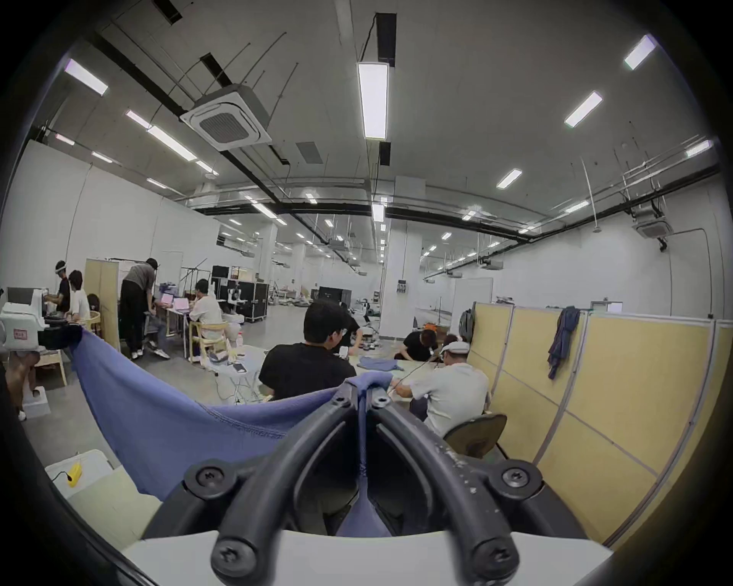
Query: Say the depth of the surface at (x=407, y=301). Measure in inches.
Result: The depth is 247.9 inches.
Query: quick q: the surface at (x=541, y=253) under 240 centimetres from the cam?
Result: No
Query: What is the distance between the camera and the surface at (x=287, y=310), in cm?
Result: It's 792.3 centimetres away.
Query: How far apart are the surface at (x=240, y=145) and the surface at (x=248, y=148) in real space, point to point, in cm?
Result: I get 364.7 centimetres.
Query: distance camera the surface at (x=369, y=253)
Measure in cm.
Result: Approximately 779.3 centimetres.
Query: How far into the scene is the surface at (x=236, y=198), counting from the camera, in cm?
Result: The depth is 627.2 centimetres.
